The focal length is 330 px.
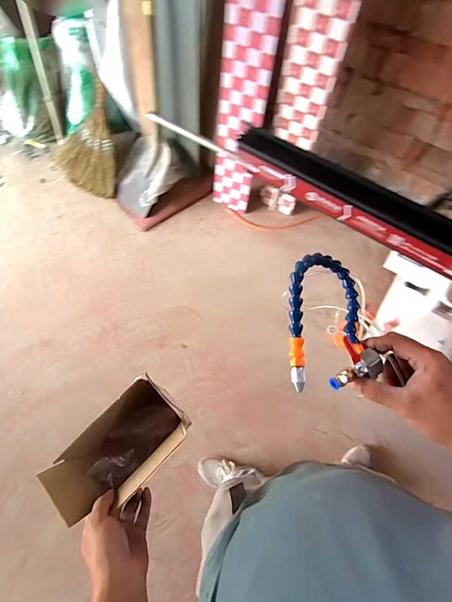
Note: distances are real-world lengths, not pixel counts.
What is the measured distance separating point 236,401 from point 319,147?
1311mm

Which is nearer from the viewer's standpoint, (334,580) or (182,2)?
(334,580)

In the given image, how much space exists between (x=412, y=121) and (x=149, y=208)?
50.47 inches

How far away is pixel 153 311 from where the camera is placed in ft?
5.321

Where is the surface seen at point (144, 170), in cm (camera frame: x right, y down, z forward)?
(-44.4, -71.4, 175.7)

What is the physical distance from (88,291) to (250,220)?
93.0cm

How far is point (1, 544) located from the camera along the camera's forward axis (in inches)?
52.86

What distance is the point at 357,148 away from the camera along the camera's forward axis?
1.577 metres

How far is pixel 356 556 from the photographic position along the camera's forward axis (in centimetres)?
25.0

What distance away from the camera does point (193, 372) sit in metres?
1.530

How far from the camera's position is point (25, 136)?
200.0 cm

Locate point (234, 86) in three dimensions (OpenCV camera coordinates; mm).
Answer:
(32, -845, 1251)

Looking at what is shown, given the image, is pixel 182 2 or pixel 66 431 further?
pixel 66 431

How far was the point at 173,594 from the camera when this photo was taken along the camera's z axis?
4.068 feet

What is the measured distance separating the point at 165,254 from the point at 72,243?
1.694 feet

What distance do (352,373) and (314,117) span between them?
46.60 inches

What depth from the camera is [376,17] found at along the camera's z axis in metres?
1.074

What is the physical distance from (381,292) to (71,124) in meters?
2.013

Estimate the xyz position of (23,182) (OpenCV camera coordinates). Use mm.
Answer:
(-1222, -721, 1955)

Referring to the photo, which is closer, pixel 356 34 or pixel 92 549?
pixel 92 549

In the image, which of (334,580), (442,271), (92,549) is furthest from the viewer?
(442,271)

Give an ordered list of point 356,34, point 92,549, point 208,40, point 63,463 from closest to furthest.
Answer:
point 92,549, point 63,463, point 356,34, point 208,40

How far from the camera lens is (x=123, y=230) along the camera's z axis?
178.6cm
